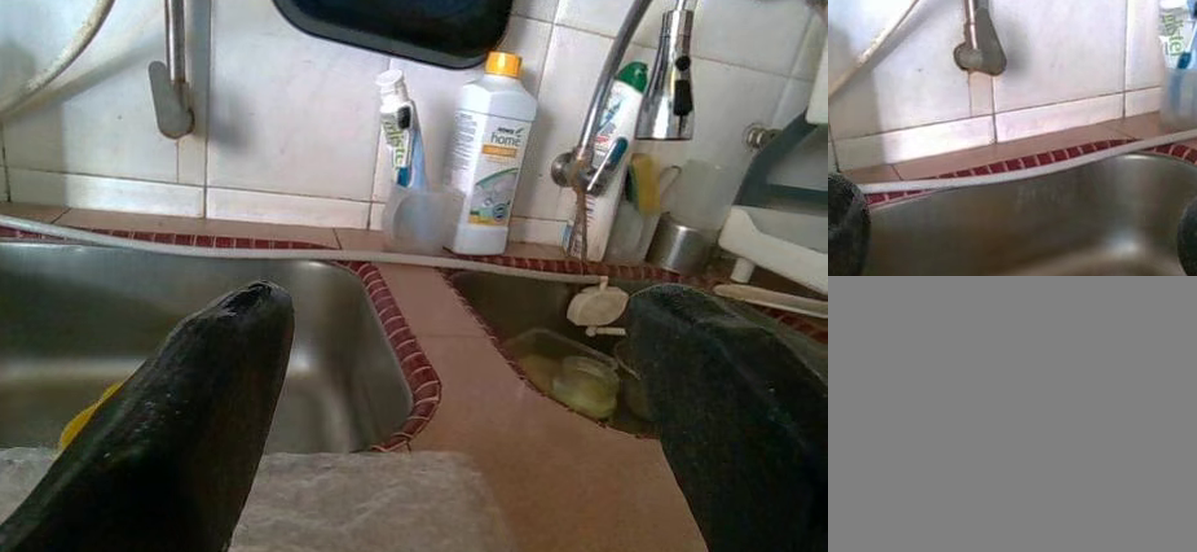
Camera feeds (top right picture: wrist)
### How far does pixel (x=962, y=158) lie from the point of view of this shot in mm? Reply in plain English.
Looks like 568 mm.

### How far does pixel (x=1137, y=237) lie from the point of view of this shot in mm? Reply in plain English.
Looks like 592 mm.

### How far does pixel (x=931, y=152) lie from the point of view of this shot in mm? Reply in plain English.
Looks like 577 mm.

